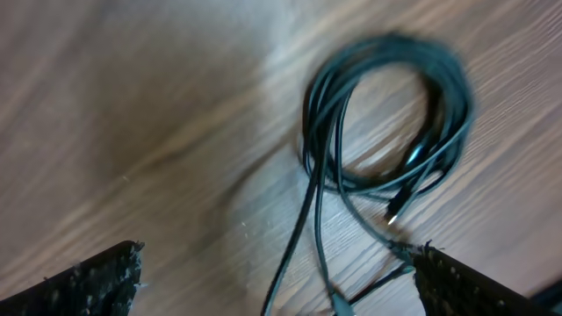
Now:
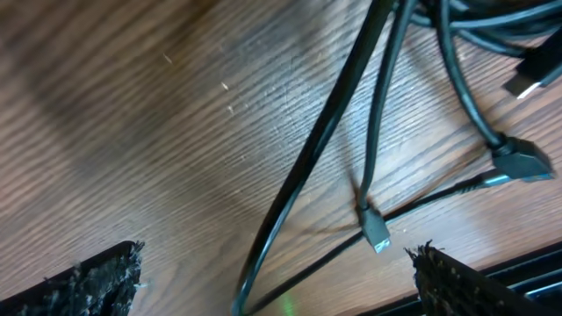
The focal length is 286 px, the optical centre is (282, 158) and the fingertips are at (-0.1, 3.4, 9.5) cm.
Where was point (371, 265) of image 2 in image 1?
out of view
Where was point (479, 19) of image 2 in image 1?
[363, 189]
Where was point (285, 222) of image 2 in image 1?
[281, 308]
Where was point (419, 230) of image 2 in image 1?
[380, 311]
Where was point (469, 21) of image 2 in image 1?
[356, 190]
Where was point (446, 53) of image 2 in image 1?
[347, 206]
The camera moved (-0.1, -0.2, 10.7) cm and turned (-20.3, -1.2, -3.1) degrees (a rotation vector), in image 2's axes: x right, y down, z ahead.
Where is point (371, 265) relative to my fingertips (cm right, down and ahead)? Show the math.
Match in image 1: out of view, so can't triangulate
Estimated depth ≈ 23.0 cm
Right of the camera = (x − centre x) × depth / focal length = (371 − 282) × 23.0 / 286 = 7.2 cm
Down from the camera = (y − centre y) × depth / focal length = (265 − 158) × 23.0 / 286 = 8.6 cm
From the fingertips = (right, down, depth) − fingertips = (7.2, 8.6, 23.0) − (-0.1, 3.4, 9.5) = (7.3, 5.2, 13.5) cm
Is that point where the fingertips would close? no
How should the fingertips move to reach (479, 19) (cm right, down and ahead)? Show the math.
Match in image 1: (363, 189)
Lens distortion: small
With the camera's turn undone = (363, 189) rotated by (20.3, 1.2, 3.1) degrees = (372, 91)
Shift in x = 372 − 479 = -107 px
Pixels from centre = 372 − 282 = 90 px
Depth = (focal length × move right − pixels from centre × move ahead) / shift = (286 × (-0.1) − 90 × 10.7) / (-107) = (-28.6 − 963) / (-107) = -991.6 / (-107) = 9.3 cm
Right of the camera = (x − centre x) × depth / focal length = (479 − 282) × 9.3 / 286 = 6.4 cm
Down from the camera = (y − centre y) × depth / focal length = (19 − 158) × 9.3 / 286 = -4.5 cm
From the fingertips = (right, down, depth) − fingertips = (6.4, -4.5, 9.3) − (-0.1, 3.4, 9.5) = (6.5, -7.9, -0.2) cm
Is that point where the fingertips would close? no
